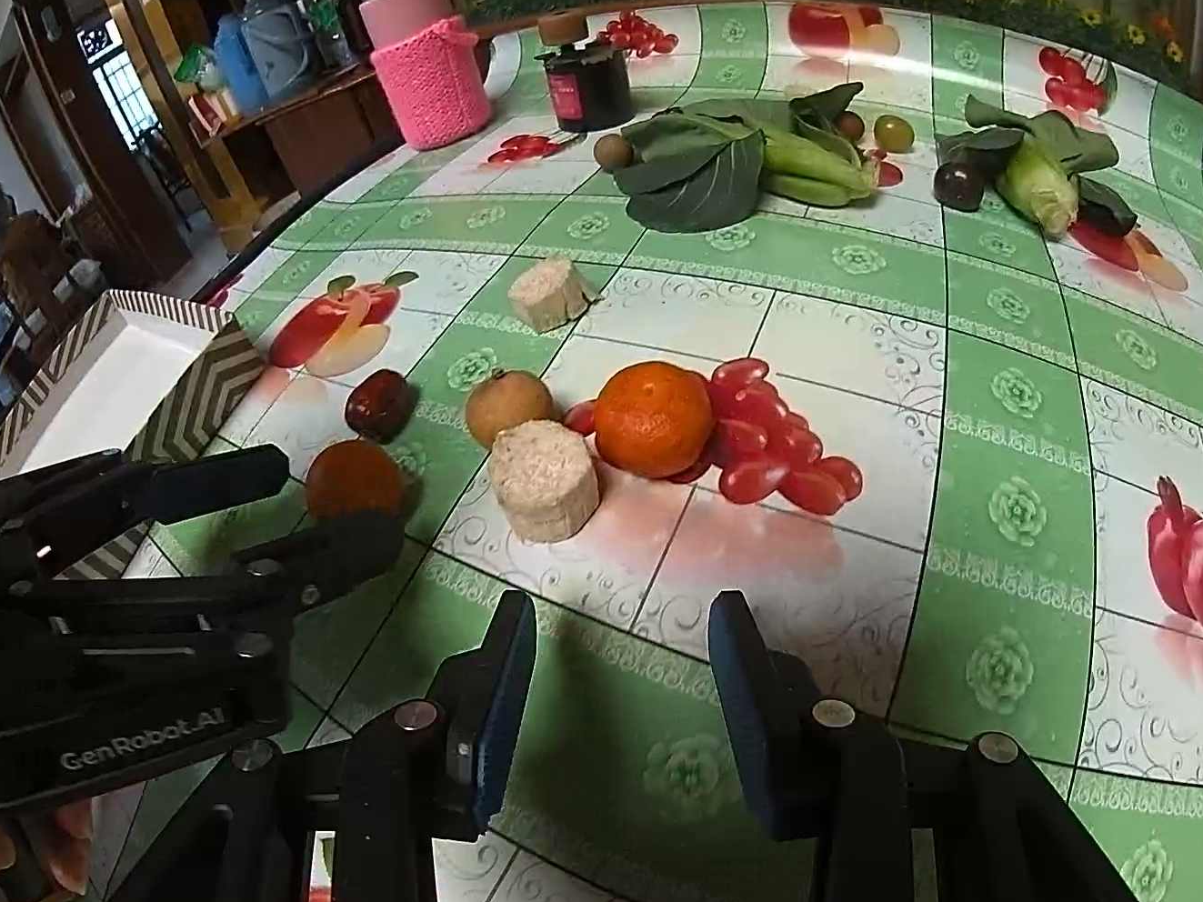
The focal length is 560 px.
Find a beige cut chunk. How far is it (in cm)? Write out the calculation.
Location: (540, 466)
Edges: (524, 424), (566, 538)
Size in pixels = sqrt((566 - 524)^2 + (538 - 424)^2) = 121 px
True size ≈ 3.4 cm
Distance = focal length * true size / size in pixels = 560 * 3.4 / 121 = 15.7 cm
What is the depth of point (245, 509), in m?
0.19
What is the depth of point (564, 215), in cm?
26.9
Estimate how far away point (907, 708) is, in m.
0.11
